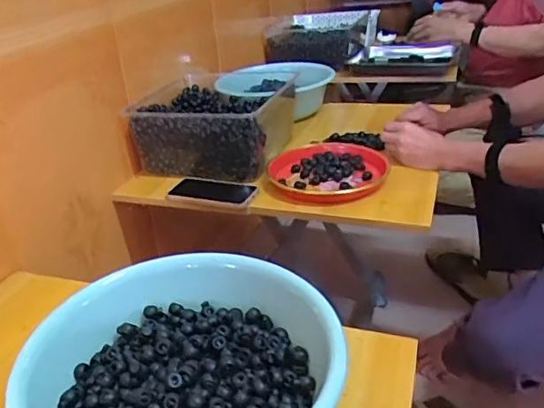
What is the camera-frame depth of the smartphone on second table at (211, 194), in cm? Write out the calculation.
Edges: (171, 188), (252, 198)
True size across the view ≈ 15.0 cm
Size in pixels = √((252 − 171)² + (198 − 188)²) = 82 px
Focal length ≈ 520 px
Depth = focal length × true size / size in pixels = 520 × 15.0 / 82 = 95.1 cm
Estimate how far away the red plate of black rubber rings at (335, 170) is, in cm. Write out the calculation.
Edges: (266, 171), (389, 171)
True size across the view ≈ 22.6 cm
Size in pixels = 389 − 266 = 123 px
Depth = focal length × true size / size in pixels = 520 × 22.6 / 123 = 95.5 cm
